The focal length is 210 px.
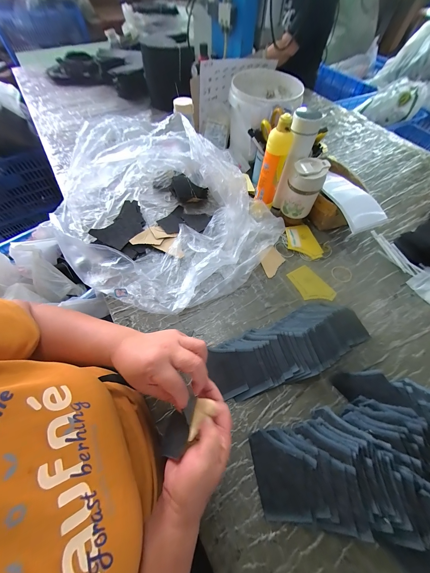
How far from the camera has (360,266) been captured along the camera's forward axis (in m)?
0.530

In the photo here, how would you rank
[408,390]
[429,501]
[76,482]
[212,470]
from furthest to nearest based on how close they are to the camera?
[408,390]
[429,501]
[212,470]
[76,482]

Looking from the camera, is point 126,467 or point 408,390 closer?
point 126,467

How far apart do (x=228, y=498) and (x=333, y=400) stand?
0.765 feet

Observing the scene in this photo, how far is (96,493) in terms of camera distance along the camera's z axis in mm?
192

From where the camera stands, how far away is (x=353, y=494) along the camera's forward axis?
11.04 inches

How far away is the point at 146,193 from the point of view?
64.1 centimetres

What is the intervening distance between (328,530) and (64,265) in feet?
3.177

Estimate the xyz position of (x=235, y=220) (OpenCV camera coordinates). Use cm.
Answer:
(4.7, -15.1, 47.4)

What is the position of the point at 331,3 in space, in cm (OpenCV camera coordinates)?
(54.0, -131.7, 97.1)

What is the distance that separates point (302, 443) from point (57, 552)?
311 mm

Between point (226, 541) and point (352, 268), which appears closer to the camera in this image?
point (226, 541)

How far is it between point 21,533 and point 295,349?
0.378 metres

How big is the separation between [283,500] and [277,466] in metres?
0.038

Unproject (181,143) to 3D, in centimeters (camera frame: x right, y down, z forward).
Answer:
(-8.0, -33.9, 49.6)

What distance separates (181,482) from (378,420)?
30.9 cm

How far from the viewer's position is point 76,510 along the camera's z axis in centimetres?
17.5

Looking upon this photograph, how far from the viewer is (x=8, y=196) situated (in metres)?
1.079

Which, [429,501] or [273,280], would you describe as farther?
[273,280]

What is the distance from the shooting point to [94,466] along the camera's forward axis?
20.4cm

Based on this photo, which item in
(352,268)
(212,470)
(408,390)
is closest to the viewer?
(212,470)

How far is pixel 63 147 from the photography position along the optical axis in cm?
71.9

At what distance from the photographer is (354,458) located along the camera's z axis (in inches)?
11.53
